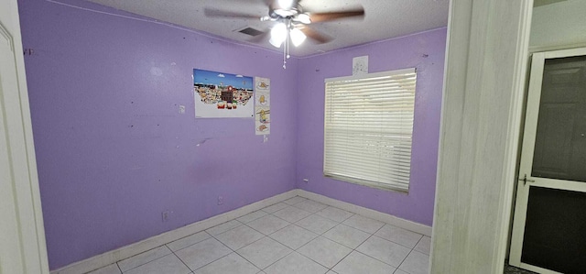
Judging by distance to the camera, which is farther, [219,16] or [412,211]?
[412,211]

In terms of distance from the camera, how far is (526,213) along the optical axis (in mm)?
2127

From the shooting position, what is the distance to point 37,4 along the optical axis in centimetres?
180

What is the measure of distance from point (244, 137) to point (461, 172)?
9.63 ft

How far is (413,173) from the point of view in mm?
2912

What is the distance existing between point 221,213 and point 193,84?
66.2 inches

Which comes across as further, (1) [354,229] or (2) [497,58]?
(1) [354,229]

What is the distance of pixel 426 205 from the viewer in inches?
111

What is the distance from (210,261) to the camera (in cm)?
231

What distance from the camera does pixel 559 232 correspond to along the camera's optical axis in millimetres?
2000

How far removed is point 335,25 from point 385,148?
1703 millimetres

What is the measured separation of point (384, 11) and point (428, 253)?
249 cm

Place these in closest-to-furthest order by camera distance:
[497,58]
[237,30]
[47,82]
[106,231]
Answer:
[497,58] → [47,82] → [106,231] → [237,30]

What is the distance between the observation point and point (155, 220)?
2.54 m

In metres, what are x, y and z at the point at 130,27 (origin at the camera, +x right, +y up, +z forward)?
(-1.57, 1.05, 2.25)

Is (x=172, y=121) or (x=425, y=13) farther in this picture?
(x=172, y=121)

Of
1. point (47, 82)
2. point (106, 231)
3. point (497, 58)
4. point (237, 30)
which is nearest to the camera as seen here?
point (497, 58)

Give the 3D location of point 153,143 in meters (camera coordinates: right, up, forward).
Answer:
(-1.48, -0.07, 2.46)

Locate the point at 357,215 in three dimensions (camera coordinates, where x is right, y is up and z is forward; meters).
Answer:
(0.94, -1.15, 3.38)

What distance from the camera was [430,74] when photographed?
8.84 feet

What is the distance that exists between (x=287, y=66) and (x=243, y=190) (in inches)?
81.1

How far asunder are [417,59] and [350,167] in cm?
170

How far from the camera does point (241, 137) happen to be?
3264 mm
